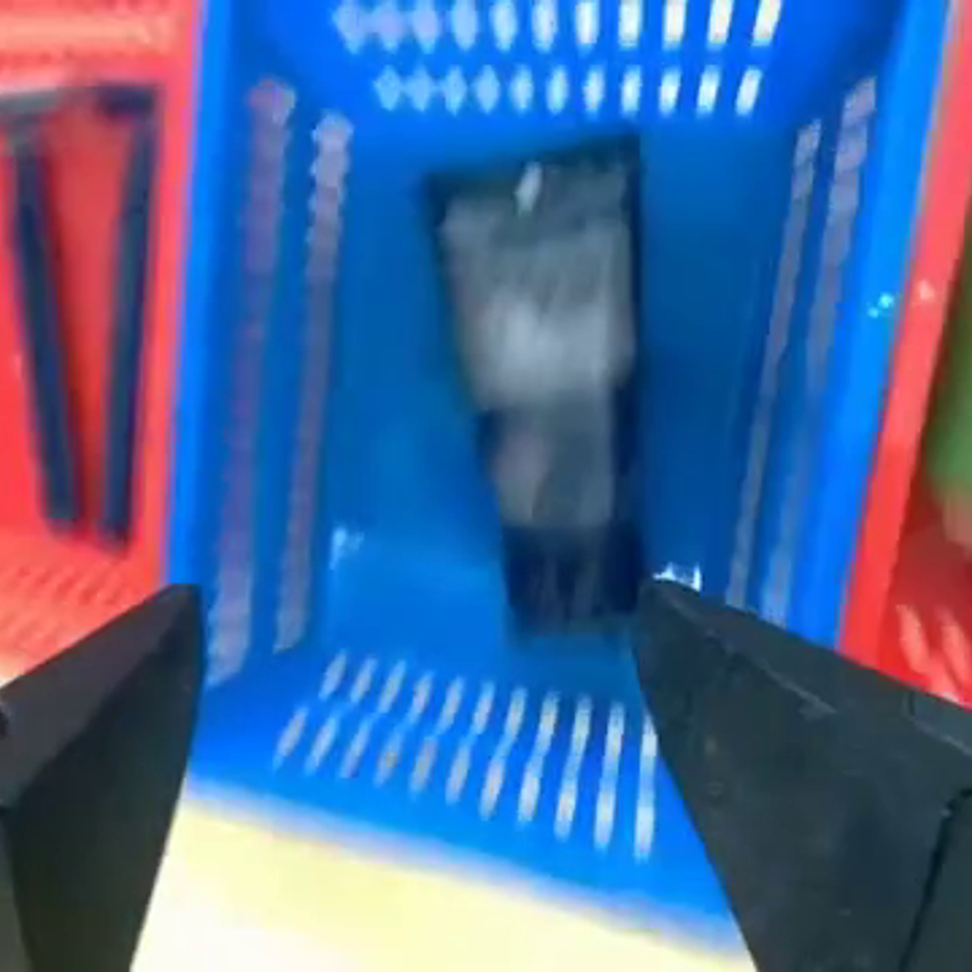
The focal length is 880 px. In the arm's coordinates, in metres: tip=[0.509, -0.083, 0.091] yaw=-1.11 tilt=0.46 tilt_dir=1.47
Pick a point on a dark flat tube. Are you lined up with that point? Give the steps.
Dark flat tube: pixel (541, 406)
Where the gripper would land: (549, 541)
Gap right in the image ≈ -0.002 m
Gap up in the image ≈ 0.025 m
Image right, in the arm's axes = (cos(yaw), sin(yaw)) = (cos(-1.11), sin(-1.11)) = (0.445, -0.896)
Image up, in the arm's axes = (-sin(yaw), cos(yaw)) = (0.896, 0.445)
Move = gap right * image right + gap up * image up = -0.002 * (0.445, -0.896) + 0.025 * (0.896, 0.445) = (0.022, 0.013) m
Goal = tip + move = (0.509, -0.083) + (0.022, 0.013) = (0.531, -0.070) m
Distance to move = sqrt(0.022^2 + 0.013^2) = 0.026 m
Lined up (within 0.02 m)? 0.026 >= 0.02, so no
